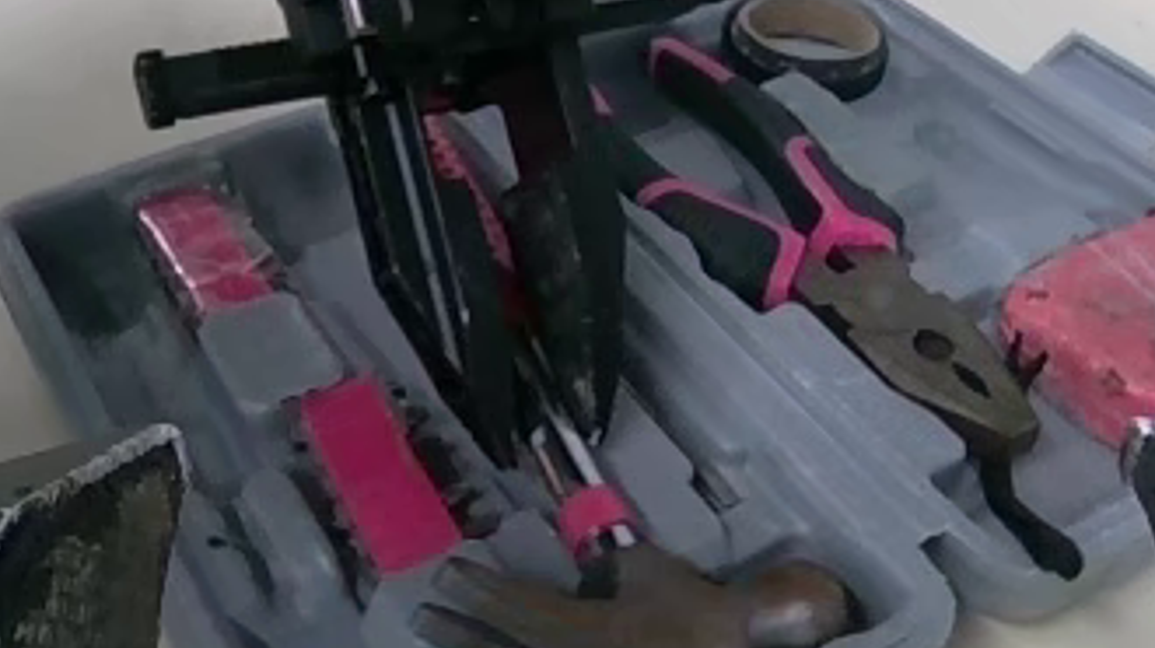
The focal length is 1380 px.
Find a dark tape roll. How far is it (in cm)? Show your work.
Pixel: (824, 36)
Edge pixels: (731, 23), (888, 59)
Span in the image = sqrt((888 - 731)^2 + (59 - 23)^2) = 161 px
True span: about 4.1 cm
Depth = focal length * true span / span in the image = 1380 * 4.1 / 161 = 35.1 cm
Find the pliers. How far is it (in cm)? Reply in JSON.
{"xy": [831, 260], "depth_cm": 29.9}
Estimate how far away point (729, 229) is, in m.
0.301
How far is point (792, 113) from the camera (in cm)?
33.4
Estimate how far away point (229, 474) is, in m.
0.260
